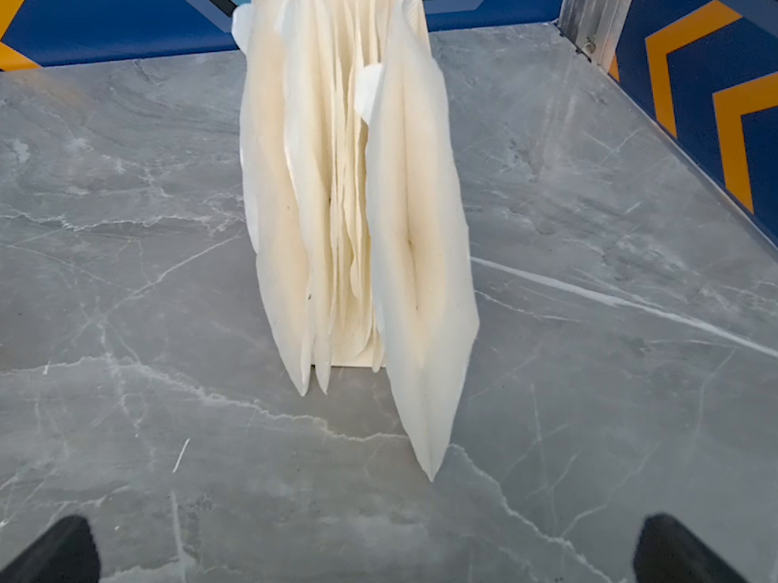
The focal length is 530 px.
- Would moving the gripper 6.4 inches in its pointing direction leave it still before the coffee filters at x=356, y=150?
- nope
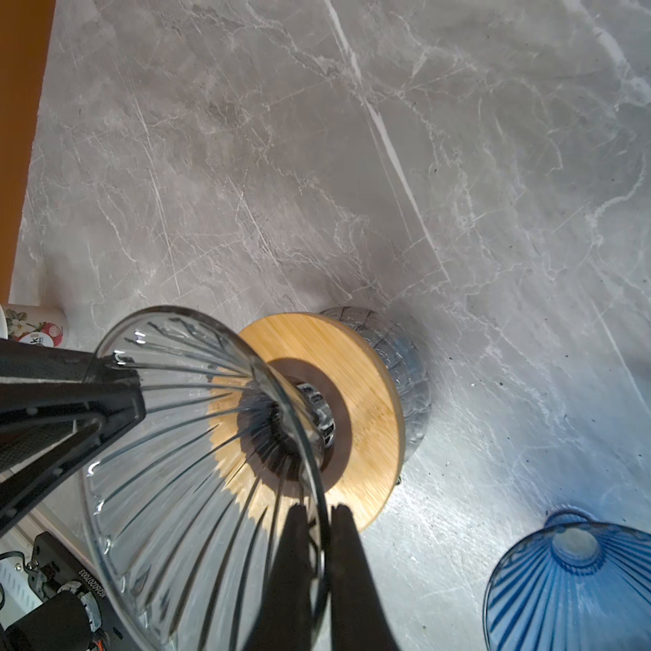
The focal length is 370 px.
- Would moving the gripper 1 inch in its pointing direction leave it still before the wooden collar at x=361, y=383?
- yep
